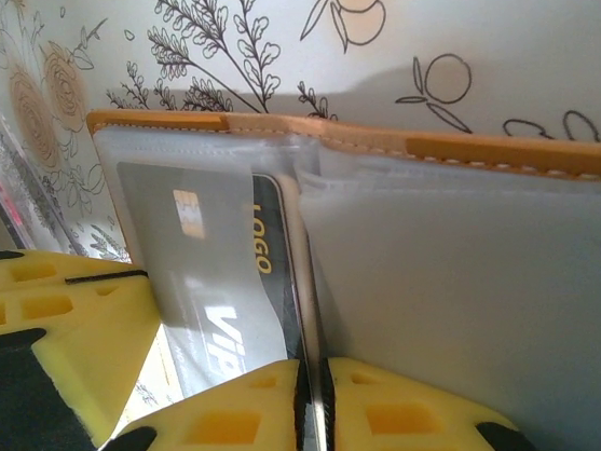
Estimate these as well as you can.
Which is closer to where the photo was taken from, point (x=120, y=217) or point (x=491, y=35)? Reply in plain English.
I'd say point (x=491, y=35).
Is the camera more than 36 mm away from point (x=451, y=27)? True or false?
True
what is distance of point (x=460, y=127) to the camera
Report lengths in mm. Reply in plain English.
Somewhere near 60 mm.
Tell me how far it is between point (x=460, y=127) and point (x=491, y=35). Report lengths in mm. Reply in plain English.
About 13 mm, straight-line.
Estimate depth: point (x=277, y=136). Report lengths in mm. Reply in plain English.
Depth: 79 mm.
